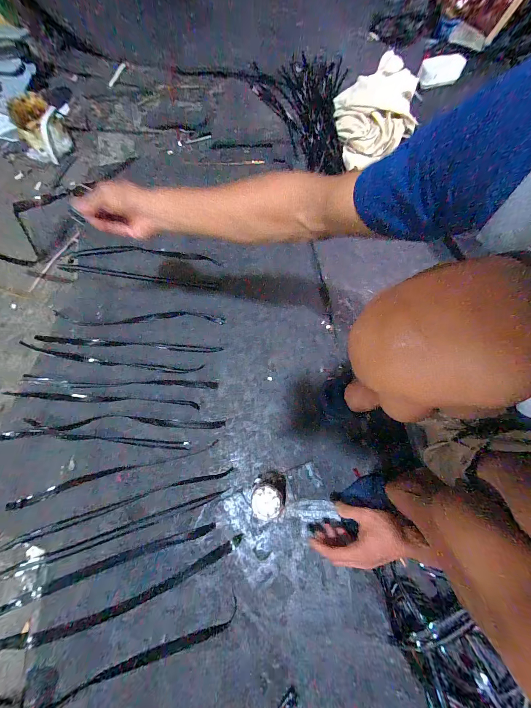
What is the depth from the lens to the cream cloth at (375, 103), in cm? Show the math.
Edge pixels: (341, 145), (417, 77)
Physical size parallel to the image plane ≈ 30.8 cm
Apparent size = √((417 − 341)² + (145 − 77)²) = 102 px
Focal length ≈ 260 px
Distance = focal length × physical size / apparent size = 260 × 30.8 / 102 = 78.5 cm
